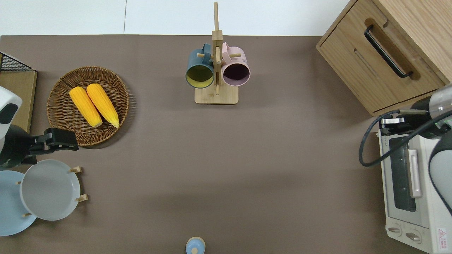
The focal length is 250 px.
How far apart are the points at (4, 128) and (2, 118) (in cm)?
1.6
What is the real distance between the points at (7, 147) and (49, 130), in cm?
6.8
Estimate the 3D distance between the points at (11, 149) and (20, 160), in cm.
3.2
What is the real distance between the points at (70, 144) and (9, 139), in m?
0.103
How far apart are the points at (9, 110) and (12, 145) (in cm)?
6.2
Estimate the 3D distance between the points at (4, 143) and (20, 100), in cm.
7.1
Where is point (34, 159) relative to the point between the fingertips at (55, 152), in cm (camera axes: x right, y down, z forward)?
-3.8, 1.5, -0.7
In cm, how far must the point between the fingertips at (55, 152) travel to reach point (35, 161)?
4.2
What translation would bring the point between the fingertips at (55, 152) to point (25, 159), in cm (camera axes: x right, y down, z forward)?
-3.8, 1.2, -3.1
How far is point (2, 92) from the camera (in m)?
0.345
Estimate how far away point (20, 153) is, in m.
0.390
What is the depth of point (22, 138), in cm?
39.4
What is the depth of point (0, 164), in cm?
37.1
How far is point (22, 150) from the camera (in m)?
0.393
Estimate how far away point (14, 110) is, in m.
0.353
